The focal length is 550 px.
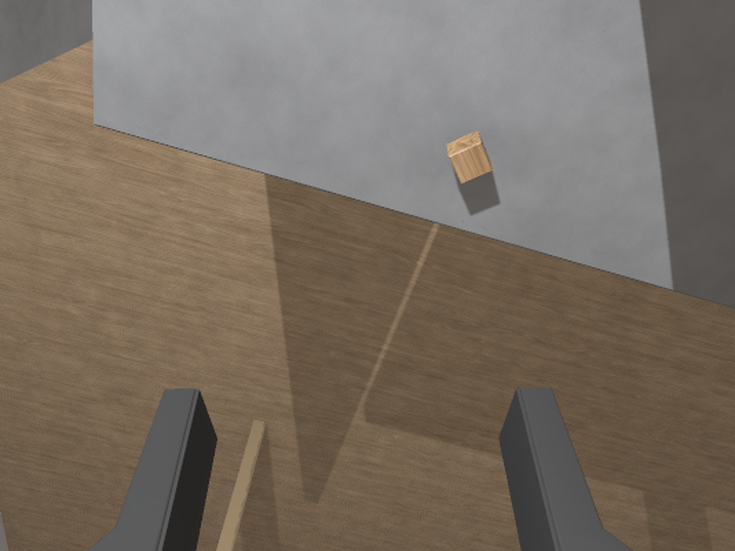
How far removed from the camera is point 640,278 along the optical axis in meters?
0.447

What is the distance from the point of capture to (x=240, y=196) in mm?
1423

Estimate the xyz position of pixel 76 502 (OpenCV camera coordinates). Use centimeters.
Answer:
(-122.9, 95.5, 226.5)

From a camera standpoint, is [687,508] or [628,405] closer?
[628,405]

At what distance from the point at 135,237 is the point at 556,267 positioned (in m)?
1.149

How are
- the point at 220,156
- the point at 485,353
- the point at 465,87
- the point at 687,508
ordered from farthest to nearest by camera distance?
the point at 687,508
the point at 485,353
the point at 220,156
the point at 465,87

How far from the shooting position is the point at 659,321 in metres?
1.571

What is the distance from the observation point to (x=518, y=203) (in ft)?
1.364

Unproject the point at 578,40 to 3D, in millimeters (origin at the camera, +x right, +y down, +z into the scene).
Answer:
(131, -146, 352)

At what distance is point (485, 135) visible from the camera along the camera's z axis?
389mm

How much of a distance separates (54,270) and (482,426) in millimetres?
1428

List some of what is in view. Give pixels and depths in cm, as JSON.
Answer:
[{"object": "block", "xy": [468, 157], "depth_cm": 37.4}]

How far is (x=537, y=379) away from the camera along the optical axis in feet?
5.648

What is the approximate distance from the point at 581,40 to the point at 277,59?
19.3 centimetres

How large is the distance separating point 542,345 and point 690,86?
135.7 cm

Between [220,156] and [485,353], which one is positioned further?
[485,353]

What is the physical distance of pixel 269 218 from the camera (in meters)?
1.454

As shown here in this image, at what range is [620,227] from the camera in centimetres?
42.2
